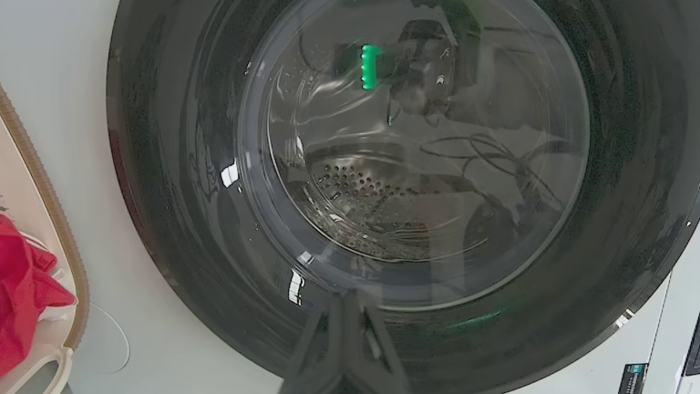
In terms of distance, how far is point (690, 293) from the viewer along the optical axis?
37.9cm

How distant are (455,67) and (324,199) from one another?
0.508ft

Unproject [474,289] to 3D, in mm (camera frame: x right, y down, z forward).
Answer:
(111, 83, 392)

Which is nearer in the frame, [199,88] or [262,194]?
[199,88]

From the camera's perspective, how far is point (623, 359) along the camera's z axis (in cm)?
41.2

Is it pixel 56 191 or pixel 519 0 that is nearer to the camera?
pixel 519 0

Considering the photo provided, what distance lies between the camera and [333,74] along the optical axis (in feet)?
1.19

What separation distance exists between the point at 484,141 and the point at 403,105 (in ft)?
0.23

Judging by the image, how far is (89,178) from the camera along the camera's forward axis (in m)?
0.41

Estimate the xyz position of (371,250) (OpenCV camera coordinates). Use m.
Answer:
(0.019, 0.050, 0.410)

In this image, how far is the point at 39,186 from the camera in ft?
1.26

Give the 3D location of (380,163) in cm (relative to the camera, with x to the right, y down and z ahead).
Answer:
(2.6, -2.8, 38.2)

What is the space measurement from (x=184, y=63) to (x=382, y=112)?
0.506ft

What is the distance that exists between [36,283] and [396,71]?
32.3cm

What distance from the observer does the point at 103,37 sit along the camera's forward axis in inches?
14.07

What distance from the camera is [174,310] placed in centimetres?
45.1

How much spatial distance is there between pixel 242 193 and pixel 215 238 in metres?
0.05

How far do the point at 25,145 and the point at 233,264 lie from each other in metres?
0.20

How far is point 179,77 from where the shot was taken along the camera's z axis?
0.34 m

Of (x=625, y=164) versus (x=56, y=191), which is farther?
(x=56, y=191)

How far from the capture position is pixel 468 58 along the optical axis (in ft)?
1.11
